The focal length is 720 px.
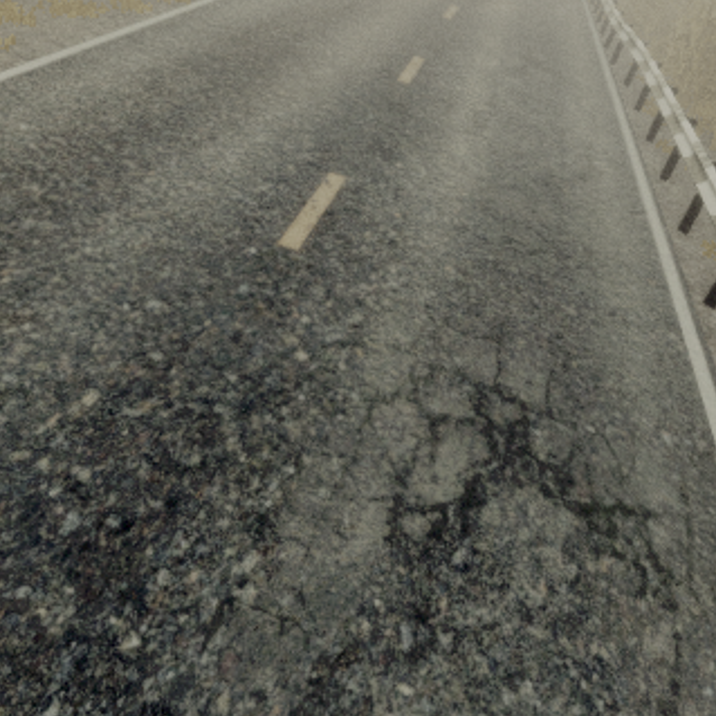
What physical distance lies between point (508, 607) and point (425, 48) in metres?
11.4

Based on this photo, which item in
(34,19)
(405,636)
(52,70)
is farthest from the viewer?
(34,19)

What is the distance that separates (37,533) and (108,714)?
931 mm

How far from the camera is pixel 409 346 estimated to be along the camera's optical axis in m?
5.13

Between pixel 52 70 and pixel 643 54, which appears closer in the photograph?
pixel 52 70

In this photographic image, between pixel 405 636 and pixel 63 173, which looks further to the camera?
pixel 63 173

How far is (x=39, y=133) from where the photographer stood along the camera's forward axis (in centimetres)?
660

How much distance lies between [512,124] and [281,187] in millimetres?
4972

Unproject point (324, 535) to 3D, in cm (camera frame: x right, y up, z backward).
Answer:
(-17, -90, -356)

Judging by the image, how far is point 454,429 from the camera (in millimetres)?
4509

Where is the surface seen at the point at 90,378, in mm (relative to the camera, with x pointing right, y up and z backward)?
(-1507, -127, -4090)

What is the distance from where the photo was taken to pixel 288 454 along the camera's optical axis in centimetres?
396

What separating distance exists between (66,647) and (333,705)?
1.09 metres

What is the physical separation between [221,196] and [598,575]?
436 centimetres

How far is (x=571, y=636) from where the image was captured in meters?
3.46

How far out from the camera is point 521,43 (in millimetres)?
15443

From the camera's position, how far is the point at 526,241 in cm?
722

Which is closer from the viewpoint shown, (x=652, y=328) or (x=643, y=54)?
(x=652, y=328)

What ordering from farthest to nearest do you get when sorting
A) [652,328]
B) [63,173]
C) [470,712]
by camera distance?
[652,328] > [63,173] > [470,712]

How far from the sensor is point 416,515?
151 inches

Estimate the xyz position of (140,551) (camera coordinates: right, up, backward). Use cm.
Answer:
(-99, -89, -323)

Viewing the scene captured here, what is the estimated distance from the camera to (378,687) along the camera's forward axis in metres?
2.97

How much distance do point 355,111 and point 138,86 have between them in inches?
101
